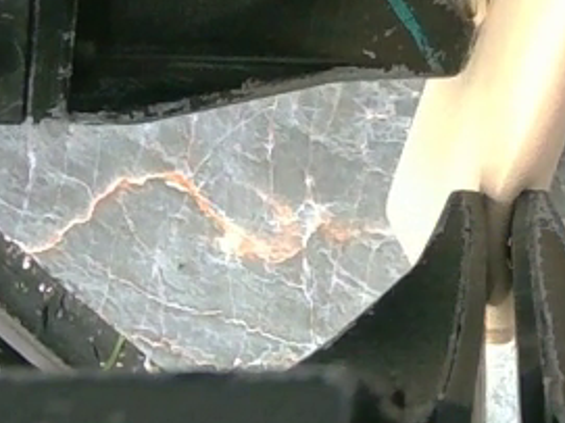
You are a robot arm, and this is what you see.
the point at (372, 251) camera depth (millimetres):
229
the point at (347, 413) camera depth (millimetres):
35
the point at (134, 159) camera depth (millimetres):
275
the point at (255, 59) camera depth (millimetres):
158
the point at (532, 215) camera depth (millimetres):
125
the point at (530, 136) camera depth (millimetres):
136
